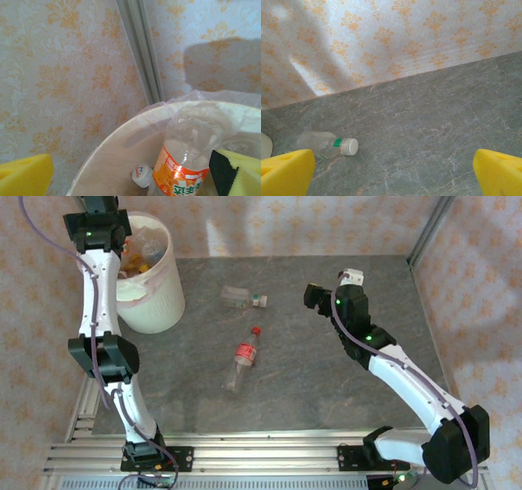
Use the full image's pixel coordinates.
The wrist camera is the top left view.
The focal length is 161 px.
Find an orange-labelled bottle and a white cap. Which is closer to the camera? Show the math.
Orange-labelled bottle: at (181, 171), depth ≈ 16.7 cm
White cap: at (141, 176), depth ≈ 24.1 cm
Depths: 16.7 < 24.1
Closer: orange-labelled bottle
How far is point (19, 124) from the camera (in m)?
0.196
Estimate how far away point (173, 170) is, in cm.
17.2
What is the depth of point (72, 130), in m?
0.270
